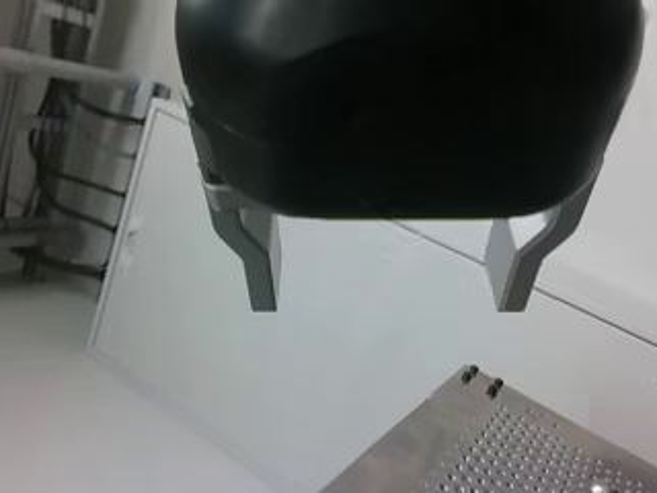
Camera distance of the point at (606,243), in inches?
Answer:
51.0
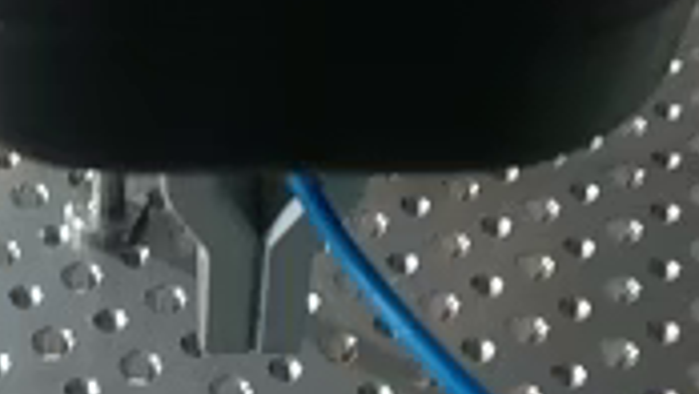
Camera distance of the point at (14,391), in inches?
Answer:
9.7
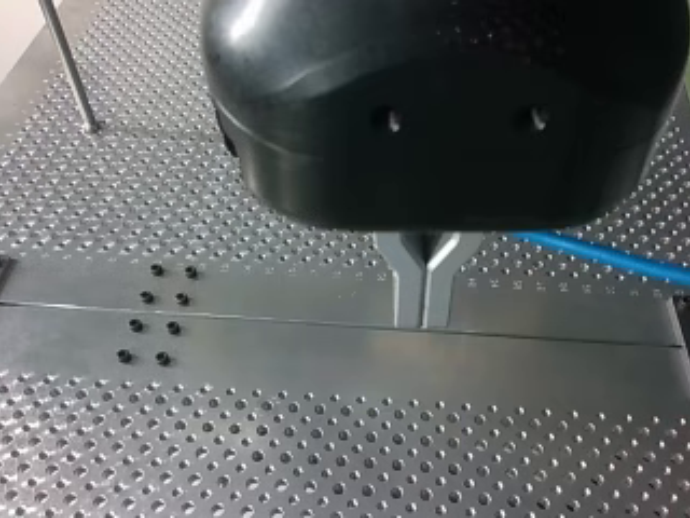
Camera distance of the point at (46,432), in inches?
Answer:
18.9
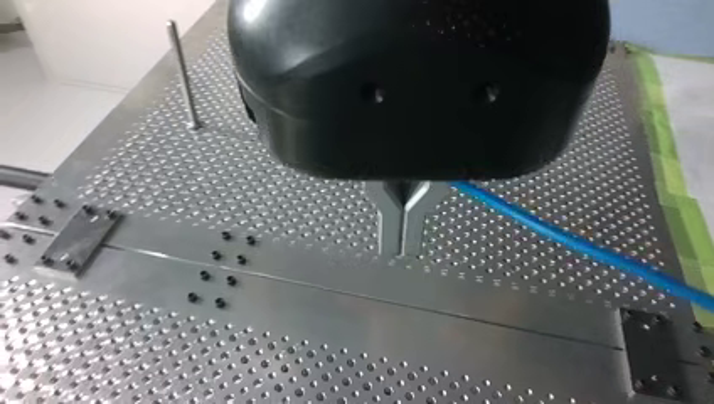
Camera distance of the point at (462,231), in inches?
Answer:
24.8
